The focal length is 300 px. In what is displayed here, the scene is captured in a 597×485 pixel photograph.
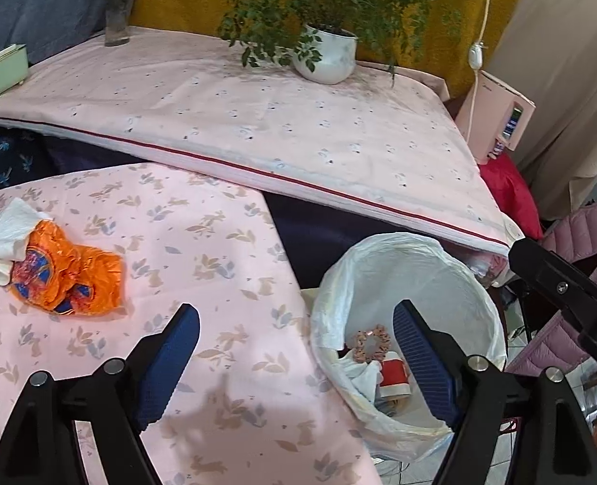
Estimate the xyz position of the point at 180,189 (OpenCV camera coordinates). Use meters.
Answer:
(-0.164, -0.072, 0.382)

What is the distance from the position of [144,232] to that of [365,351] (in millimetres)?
393

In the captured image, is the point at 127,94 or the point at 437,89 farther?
the point at 437,89

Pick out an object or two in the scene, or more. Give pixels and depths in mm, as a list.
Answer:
- floral table (207, 248): 328 mm
- orange wrapper (68, 272): 230 mm

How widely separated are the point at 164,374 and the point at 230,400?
0.582 ft

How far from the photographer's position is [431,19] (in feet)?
2.014

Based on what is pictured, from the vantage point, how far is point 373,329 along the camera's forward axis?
482 millimetres

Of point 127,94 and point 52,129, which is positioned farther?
point 127,94

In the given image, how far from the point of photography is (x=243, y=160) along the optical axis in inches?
15.44

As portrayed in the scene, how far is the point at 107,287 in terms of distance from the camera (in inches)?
9.70

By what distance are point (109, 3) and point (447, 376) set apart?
1.210 meters

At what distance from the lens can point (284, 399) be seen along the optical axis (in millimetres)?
240

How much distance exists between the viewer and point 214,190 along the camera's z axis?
0.393m

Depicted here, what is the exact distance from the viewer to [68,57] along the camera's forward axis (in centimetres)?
59.0

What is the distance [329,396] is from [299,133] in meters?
0.394

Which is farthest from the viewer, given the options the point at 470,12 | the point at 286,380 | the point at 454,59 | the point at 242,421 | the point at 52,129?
the point at 454,59

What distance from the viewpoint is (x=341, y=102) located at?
0.599 metres

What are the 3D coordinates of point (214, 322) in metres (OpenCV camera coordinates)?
(-0.082, 0.079, 0.275)
